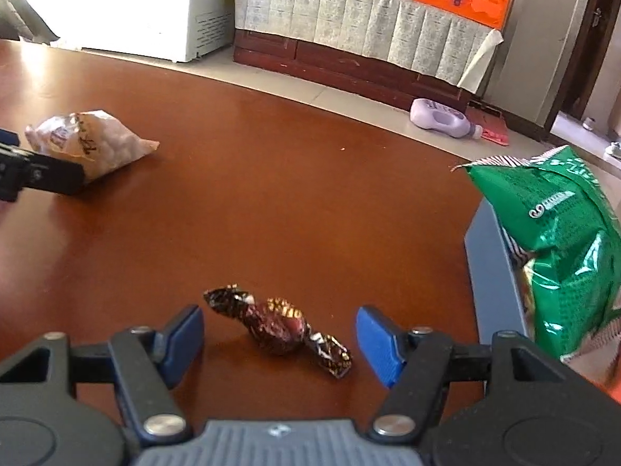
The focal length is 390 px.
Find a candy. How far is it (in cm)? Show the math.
Pixel: (280, 326)
Opposite edges: (265, 348), (294, 307)
Span in pixels = sqrt((294 - 265)^2 + (348 - 307)^2) = 50 px
Actual span ≈ 2.1 cm
Depth = focal length * actual span / span in pixels = 390 * 2.1 / 50 = 16.4 cm
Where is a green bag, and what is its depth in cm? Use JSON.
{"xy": [570, 236], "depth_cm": 14.0}
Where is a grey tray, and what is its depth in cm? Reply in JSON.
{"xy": [485, 252], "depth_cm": 19.5}
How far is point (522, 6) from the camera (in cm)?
146.2
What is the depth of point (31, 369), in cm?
6.8
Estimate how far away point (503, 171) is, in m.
0.168
